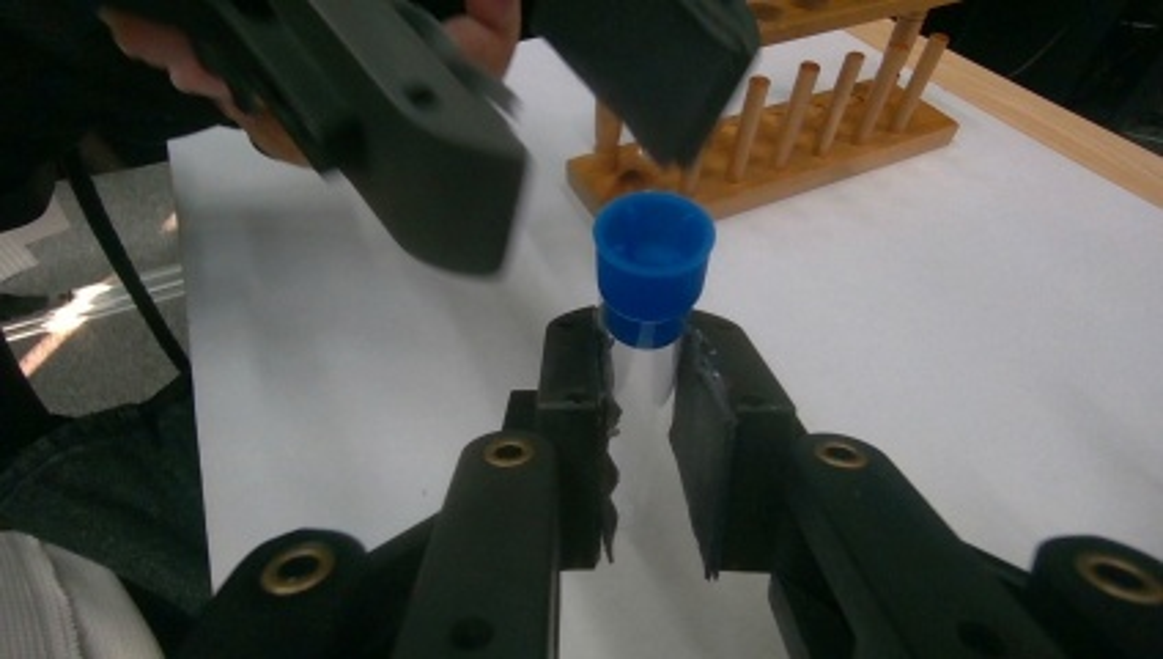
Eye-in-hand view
Operator: Checking: how far is the blue cap at column 654, row 259 from my camera right now? Use a full sentence.
Robot: The estimated depth of the blue cap at column 654, row 259 from the camera is 0.069 m.
Operator: the blue cap at column 654, row 259 broader than 0.03 m
Return a boolean.
Robot: false
Operator: What's the camera's distance to the wooden peg rack at column 766, row 152? Use a full sentence.
Robot: The distance between the camera and the wooden peg rack at column 766, row 152 comes out to 0.343 m.
Operator: how far is the blue cap at column 654, row 259 from the wooden peg rack at column 766, row 152 in real life
Use a full sentence.
Robot: Measured in 3D, the distance from the wooden peg rack at column 766, row 152 to the blue cap at column 654, row 259 is 0.305 m.
